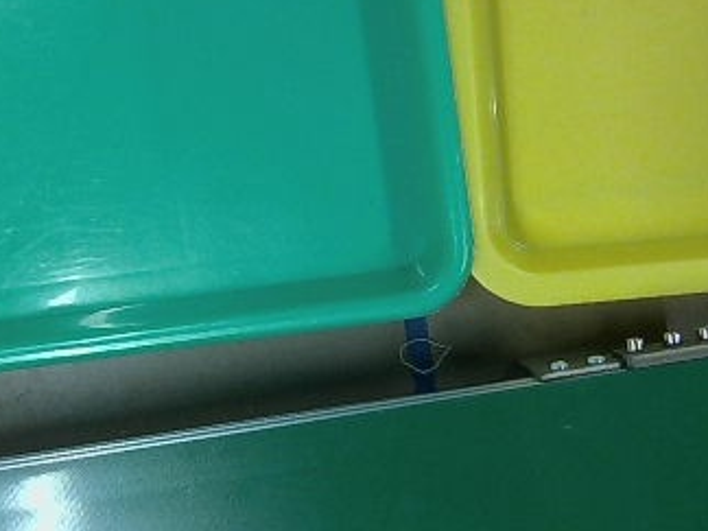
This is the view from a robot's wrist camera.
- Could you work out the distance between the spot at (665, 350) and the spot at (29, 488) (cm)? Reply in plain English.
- Measured point to point, the spot at (665, 350) and the spot at (29, 488) are 25.2 centimeters apart.
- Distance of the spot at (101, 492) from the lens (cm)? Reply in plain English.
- The camera sees the spot at (101, 492) at a depth of 39.5 centimeters.
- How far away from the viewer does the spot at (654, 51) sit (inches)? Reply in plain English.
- The spot at (654, 51) lies at roughly 17.6 inches from the camera.
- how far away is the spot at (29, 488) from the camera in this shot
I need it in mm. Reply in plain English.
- The spot at (29, 488) sits 397 millimeters from the camera.
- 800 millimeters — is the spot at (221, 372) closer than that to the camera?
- yes
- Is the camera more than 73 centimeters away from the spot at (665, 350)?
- no
